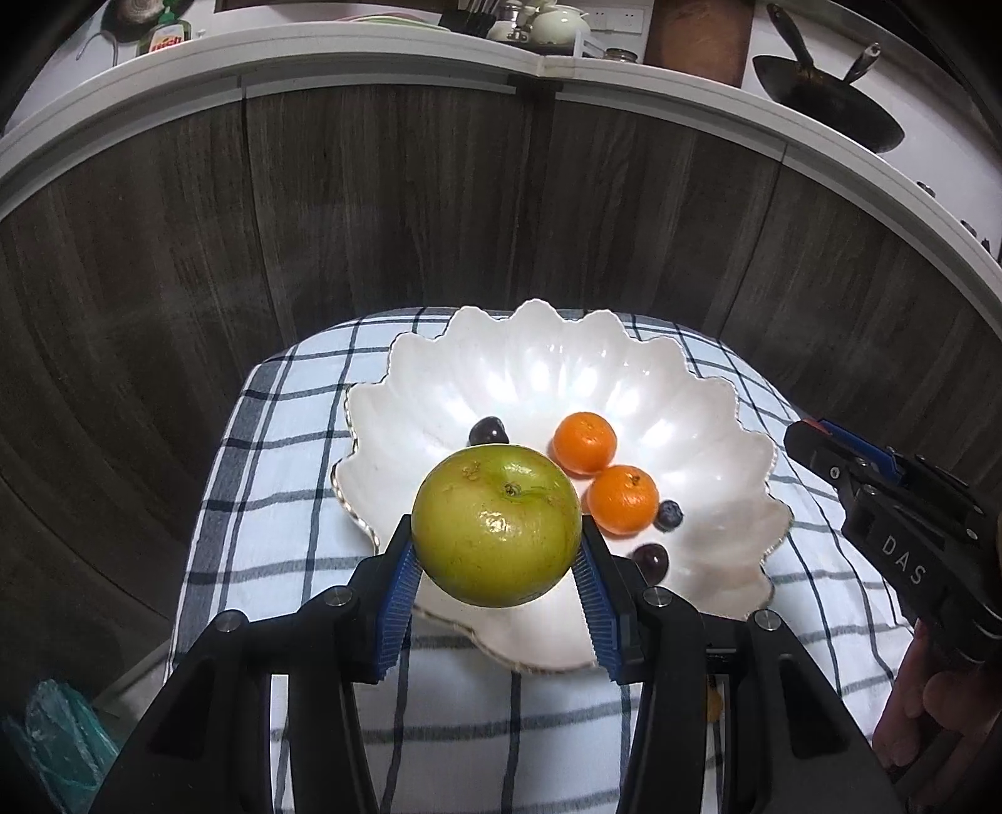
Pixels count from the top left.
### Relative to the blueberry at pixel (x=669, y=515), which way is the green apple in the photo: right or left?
left

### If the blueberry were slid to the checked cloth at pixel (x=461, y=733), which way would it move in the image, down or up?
down

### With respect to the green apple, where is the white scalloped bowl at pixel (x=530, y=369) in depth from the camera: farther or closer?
farther

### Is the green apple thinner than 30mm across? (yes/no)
no

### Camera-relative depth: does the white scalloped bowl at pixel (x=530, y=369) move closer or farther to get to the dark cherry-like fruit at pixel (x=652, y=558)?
closer

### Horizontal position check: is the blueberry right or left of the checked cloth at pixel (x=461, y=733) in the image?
right

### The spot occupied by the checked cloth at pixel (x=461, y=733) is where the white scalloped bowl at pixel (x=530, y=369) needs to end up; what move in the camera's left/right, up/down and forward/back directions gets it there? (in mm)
46mm to the left; 206mm down; 163mm back

